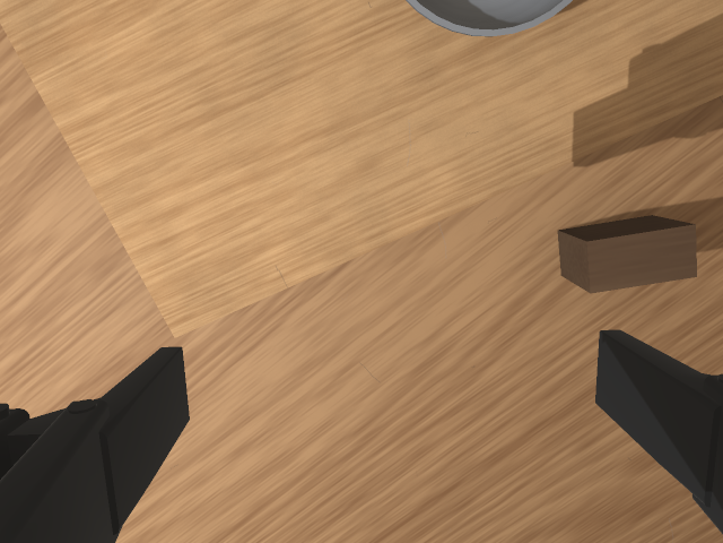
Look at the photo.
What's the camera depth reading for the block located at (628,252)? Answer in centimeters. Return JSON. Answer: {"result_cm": 27.4}
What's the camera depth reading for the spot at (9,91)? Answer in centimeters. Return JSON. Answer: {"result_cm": 29.5}
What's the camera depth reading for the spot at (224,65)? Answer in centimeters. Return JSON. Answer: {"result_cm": 29.1}
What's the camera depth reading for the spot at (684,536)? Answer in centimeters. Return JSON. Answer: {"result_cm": 35.9}
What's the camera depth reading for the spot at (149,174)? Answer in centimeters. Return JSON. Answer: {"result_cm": 30.3}
